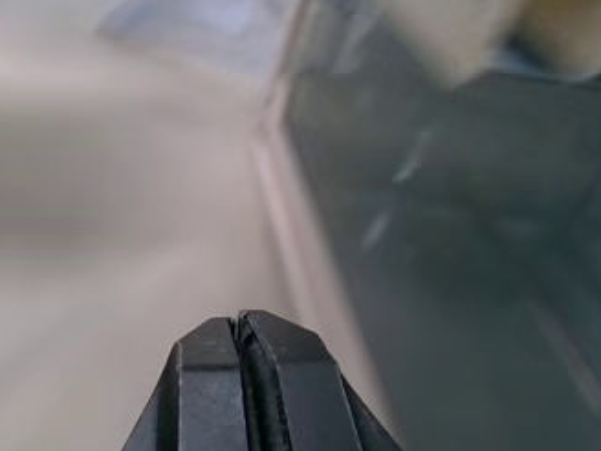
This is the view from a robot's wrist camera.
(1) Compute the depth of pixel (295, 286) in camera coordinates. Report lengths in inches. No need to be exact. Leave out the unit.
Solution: 12
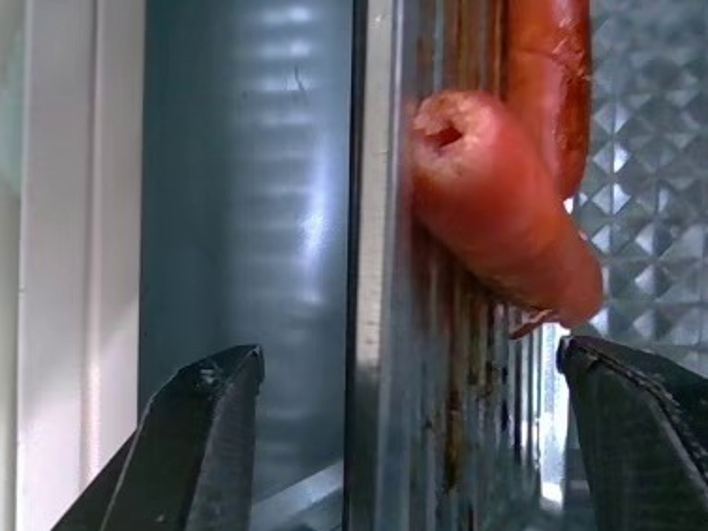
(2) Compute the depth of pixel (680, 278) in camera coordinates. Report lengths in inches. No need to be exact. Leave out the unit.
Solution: 9
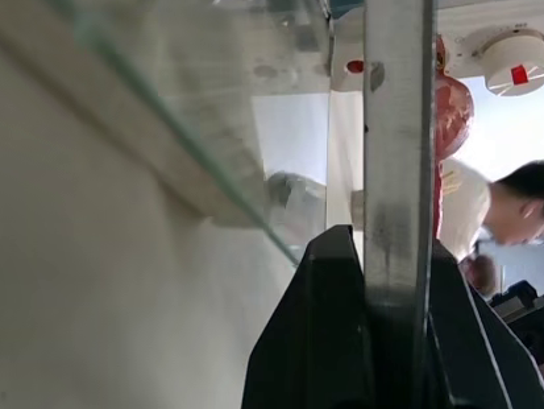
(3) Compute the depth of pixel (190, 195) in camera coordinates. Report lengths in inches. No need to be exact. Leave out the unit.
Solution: 7
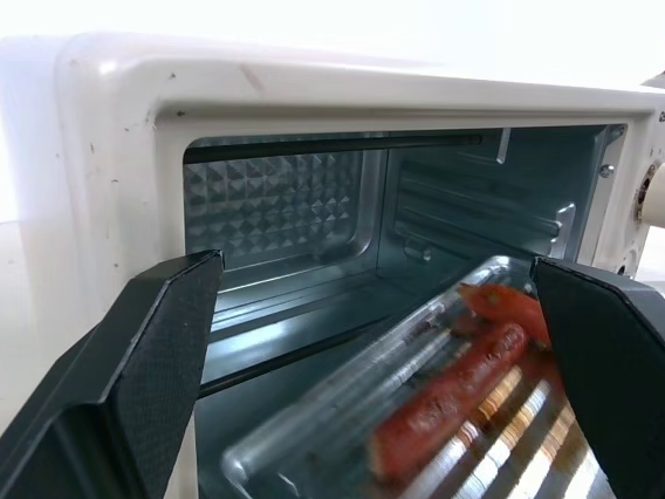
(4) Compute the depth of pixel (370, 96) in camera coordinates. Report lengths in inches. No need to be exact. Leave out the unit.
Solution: 5
